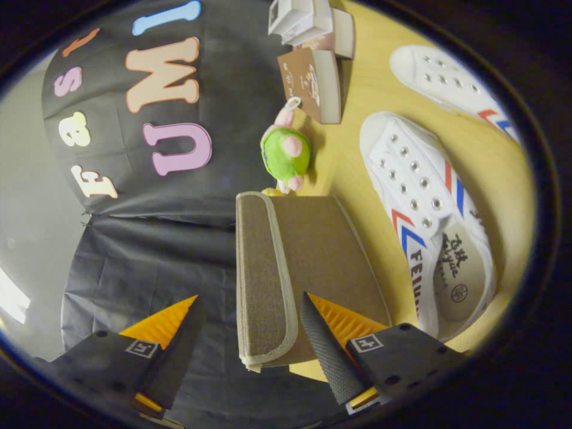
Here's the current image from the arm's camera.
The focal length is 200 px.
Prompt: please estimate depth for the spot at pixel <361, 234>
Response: 29.2 centimeters

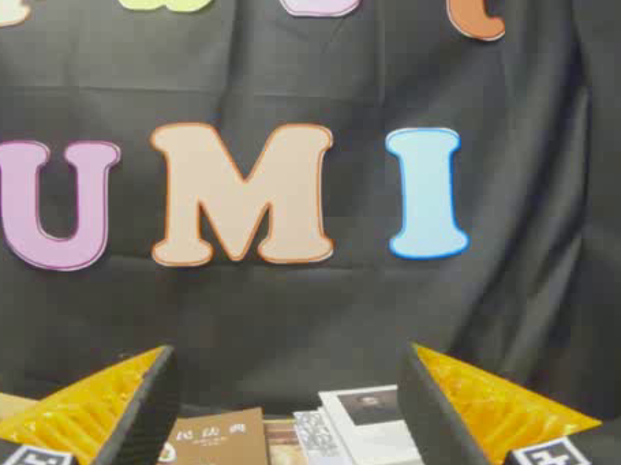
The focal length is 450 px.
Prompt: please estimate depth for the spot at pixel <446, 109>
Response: 98.9 centimeters

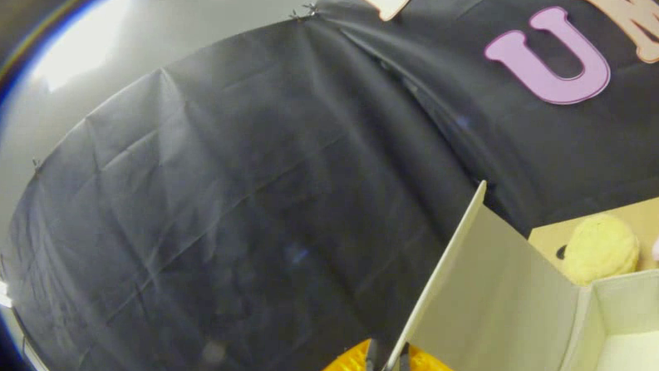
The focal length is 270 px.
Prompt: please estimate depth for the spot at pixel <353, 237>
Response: 69.5 centimeters

